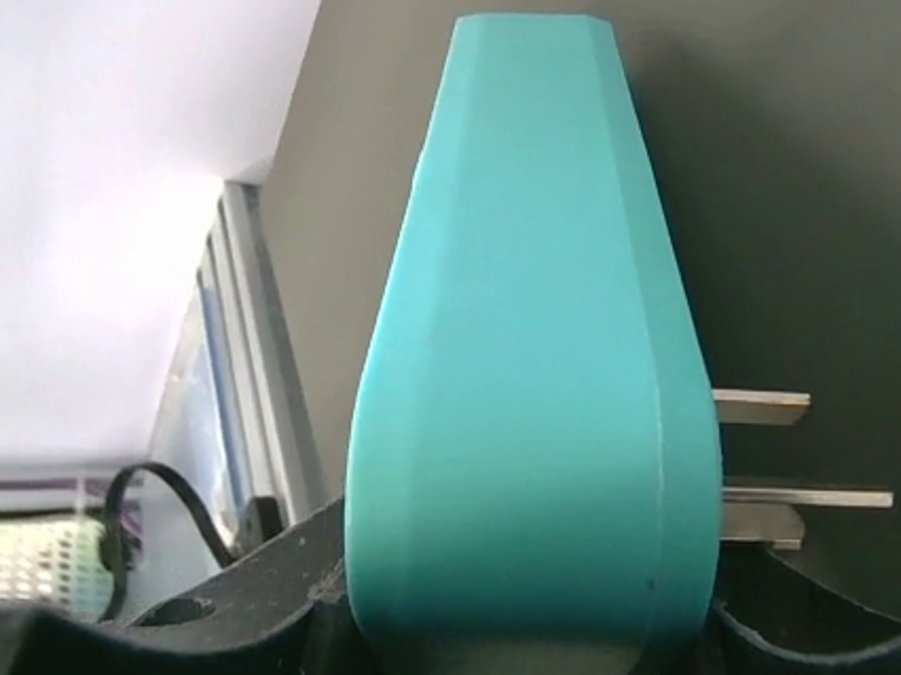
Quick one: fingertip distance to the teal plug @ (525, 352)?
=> Approximately 2.9 inches.
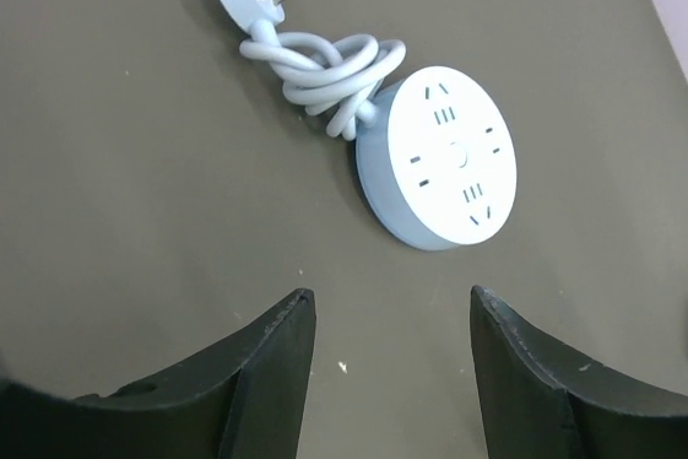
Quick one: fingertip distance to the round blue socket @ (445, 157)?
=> Approximately 5.3 inches.
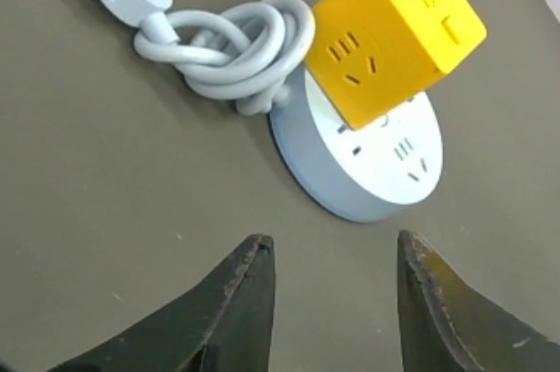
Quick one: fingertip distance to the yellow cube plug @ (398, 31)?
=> Approximately 6.2 inches.
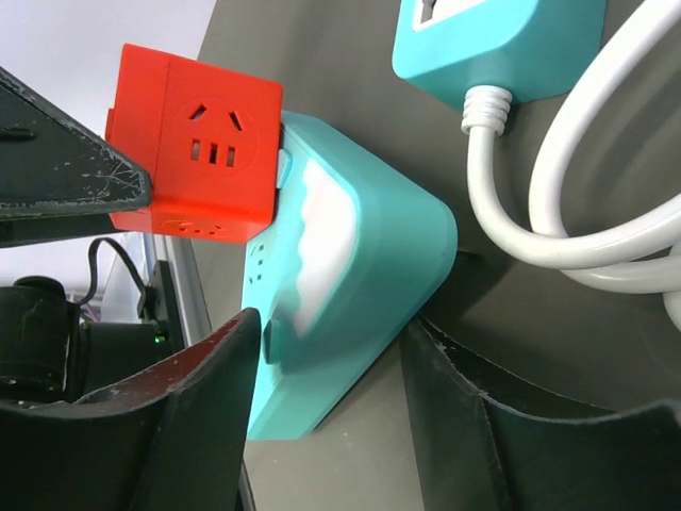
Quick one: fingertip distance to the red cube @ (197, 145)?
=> Approximately 3.1 inches.
